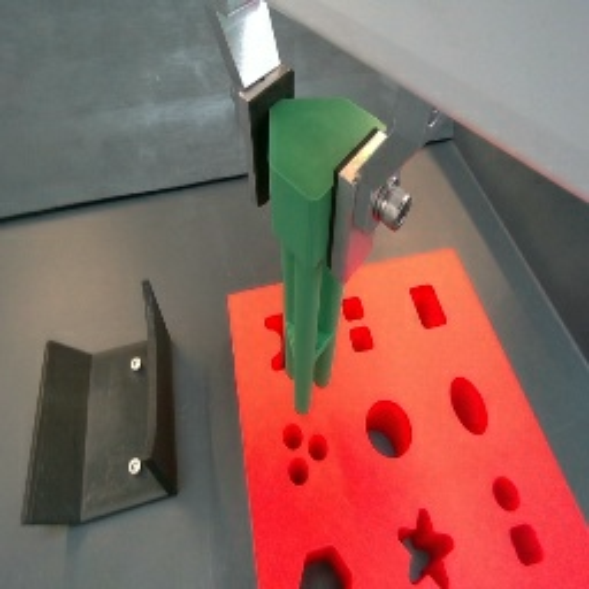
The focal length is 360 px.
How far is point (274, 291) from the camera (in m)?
0.337
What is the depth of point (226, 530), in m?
0.291
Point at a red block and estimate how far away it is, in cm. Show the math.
Pixel: (461, 468)
Edge pixels: (245, 448), (531, 417)
Span in the image = sqrt((531 - 245)^2 + (448 - 417)^2) = 288 px
Real span ≈ 22.6 cm
Depth = focal length * real span / span in the image = 360 * 22.6 / 288 = 28.3 cm
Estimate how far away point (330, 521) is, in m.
0.248
